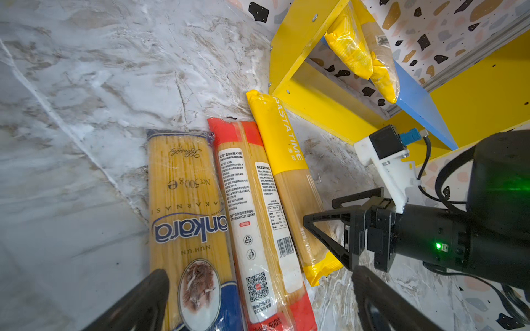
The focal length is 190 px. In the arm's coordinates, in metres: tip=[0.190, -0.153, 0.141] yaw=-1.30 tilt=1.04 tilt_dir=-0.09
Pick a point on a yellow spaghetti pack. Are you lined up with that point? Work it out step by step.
Yellow spaghetti pack: at (295, 184)
Going straight down, the gripper lands at: (200, 281)
Gap right in the picture ≈ 0.127 m
Gap up in the picture ≈ 0.120 m
Picture right, in the arm's axes = (cos(yaw), sin(yaw)) = (cos(-1.30), sin(-1.30)) = (0.267, -0.964)
Picture up, in the arm's axes = (-sin(yaw), cos(yaw)) = (0.964, 0.267)
Move = gap right × picture right + gap up × picture up = 0.127 × (0.267, -0.964) + 0.120 × (0.964, 0.267) = (0.150, -0.090) m
Target = tip + move = (0.190, -0.153) + (0.150, -0.090) = (0.340, -0.243) m
Length of the move = √(0.150² + (-0.090)²) = 0.175 m
Lined up (within 0.02 m)? 0.175 ≥ 0.02, so no
